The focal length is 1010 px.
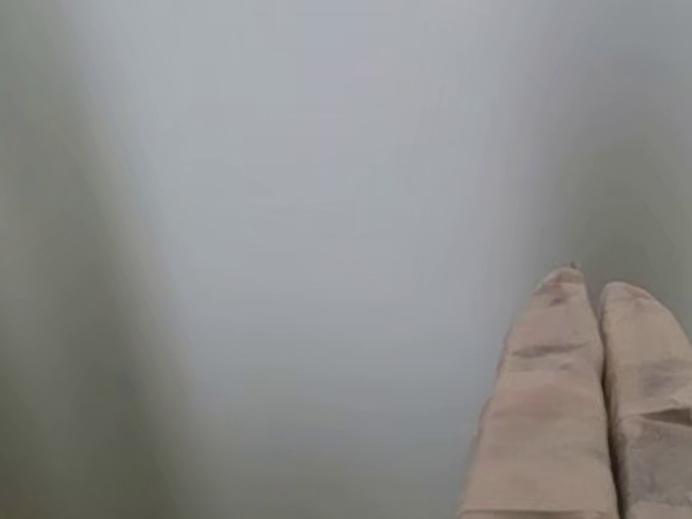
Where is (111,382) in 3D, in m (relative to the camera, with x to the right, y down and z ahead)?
(-0.175, 0.096, 0.797)

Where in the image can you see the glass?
[276,187]

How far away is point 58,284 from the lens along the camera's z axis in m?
0.759

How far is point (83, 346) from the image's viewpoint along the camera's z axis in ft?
2.572

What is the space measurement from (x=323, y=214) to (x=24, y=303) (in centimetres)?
24.7

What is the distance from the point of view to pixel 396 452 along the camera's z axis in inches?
30.20

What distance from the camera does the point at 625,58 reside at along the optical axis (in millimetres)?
577

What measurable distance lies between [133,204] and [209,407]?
0.172m

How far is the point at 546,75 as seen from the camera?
59.4cm

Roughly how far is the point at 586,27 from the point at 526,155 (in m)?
0.086

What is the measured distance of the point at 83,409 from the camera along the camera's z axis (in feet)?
2.682

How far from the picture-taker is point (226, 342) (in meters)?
0.751

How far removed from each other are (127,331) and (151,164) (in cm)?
14.2

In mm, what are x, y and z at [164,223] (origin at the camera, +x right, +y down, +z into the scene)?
(-118, -22, 710)

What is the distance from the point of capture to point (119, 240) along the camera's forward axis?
727mm
